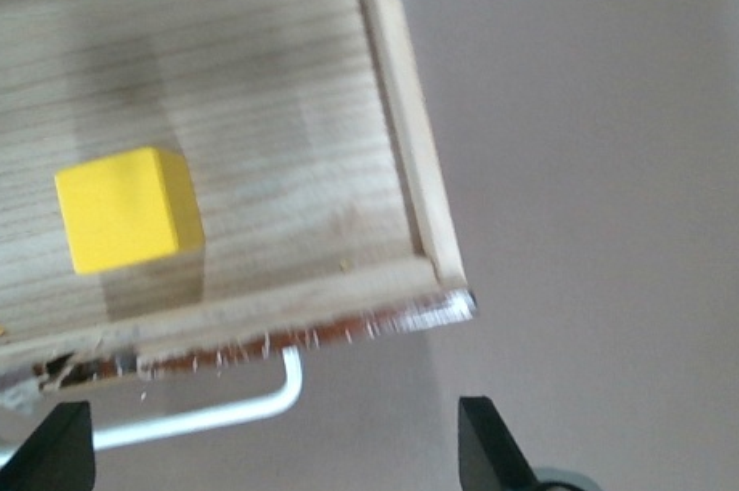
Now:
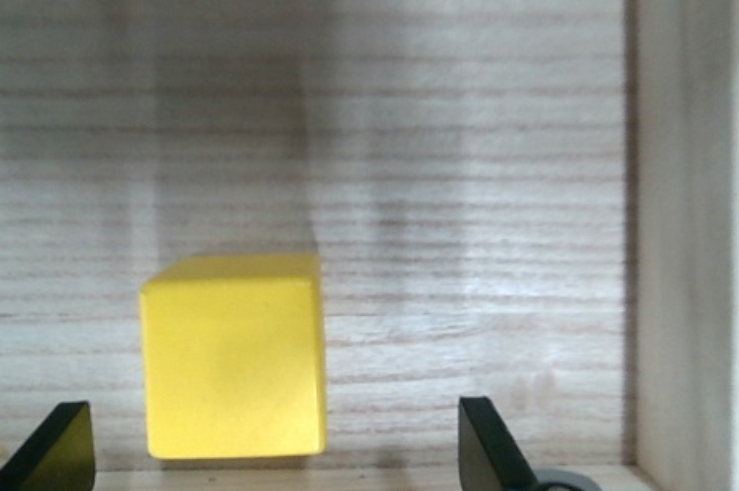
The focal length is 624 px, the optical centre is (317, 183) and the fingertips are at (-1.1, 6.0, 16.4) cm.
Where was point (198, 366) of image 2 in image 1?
[94, 211]
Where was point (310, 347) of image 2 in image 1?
[158, 186]
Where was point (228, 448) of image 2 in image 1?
[119, 258]
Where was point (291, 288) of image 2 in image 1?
[142, 155]
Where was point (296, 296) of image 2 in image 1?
[146, 158]
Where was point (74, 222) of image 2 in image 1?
[27, 169]
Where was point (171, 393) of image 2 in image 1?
[81, 231]
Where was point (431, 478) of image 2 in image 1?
[282, 286]
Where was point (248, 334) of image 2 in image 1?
[120, 187]
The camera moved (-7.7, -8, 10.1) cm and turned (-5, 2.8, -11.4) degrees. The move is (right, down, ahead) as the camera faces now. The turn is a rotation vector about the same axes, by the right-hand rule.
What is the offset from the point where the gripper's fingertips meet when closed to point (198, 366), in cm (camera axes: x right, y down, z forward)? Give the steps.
Match in image 1: (94, 211)
Lens distortion: small
Without the rotation = (94, 211) rotated by (5, -2.8, 11.4) degrees = (63, 108)
Shift in y = 108 - 366 = -258 px
Pixels from centre = 108 - 183 = -75 px
Depth = (focal length · move down - pixels from centre · move ahead) / shift = (624 · (-8) - (-75) · 10.1) / (-258) = (-4992 - (-757.5)) / (-258) = -4234.5 / (-258) = 16.4 cm
Right of the camera = (x - centre x) · depth / focal length = (198 - 317) · 16.4 / 624 = -3.1 cm
Down from the camera = (y - centre y) · depth / focal length = (366 - 183) · 16.4 / 624 = 4.8 cm
From the fingertips = (right, down, depth) - fingertips = (-3.1, 4.8, 16.4) - (-1.1, 6.0, 16.4) = (-2.0, -1.2, 0.0) cm
Between the fingers? maybe
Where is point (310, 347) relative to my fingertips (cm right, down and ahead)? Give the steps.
Match in image 1: (158, 186)
Lens distortion: small
Without the rotation = (158, 186) rotated by (5, -2.8, 11.4) degrees = (132, 96)
Shift in y = 96 - 347 = -251 px
Pixels from centre = 96 - 183 = -87 px
Depth = (focal length · move down - pixels from centre · move ahead) / shift = (624 · (-8) - (-87) · 10.1) / (-251) = (-4992 - (-878.7)) / (-251) = -4113.3 / (-251) = 16.4 cm
Right of the camera = (x - centre x) · depth / focal length = (310 - 317) · 16.4 / 624 = -0.2 cm
Down from the camera = (y - centre y) · depth / focal length = (347 - 183) · 16.4 / 624 = 4.3 cm
From the fingertips = (right, down, depth) - fingertips = (-0.2, 4.3, 16.4) - (-1.1, 6.0, 16.4) = (0.9, -1.7, 0.0) cm
Between the fingers? maybe
